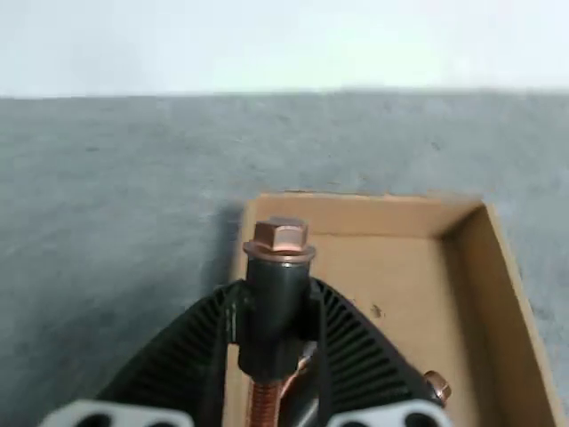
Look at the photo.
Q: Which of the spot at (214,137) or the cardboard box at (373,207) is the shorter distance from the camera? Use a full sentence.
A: Of the two, the spot at (214,137) and the cardboard box at (373,207), the one nearest the camera is the cardboard box at (373,207).
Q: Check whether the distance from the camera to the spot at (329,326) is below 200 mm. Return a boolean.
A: true
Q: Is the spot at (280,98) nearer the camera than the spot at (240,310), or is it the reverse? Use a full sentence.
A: Between the spot at (280,98) and the spot at (240,310), the one more in the foreground is the spot at (240,310).
